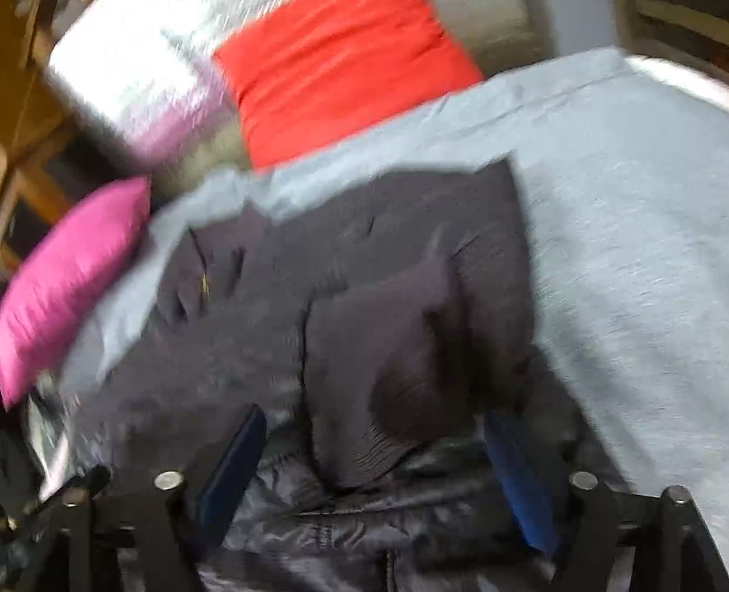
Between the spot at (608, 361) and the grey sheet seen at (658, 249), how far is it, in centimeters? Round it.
8 centimeters
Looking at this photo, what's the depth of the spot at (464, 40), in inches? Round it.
22 inches
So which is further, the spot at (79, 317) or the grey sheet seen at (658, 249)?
The spot at (79, 317)
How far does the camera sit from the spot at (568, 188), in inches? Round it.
8 inches
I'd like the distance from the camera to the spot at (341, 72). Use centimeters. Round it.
49 centimeters
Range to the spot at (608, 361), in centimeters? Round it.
13 centimeters
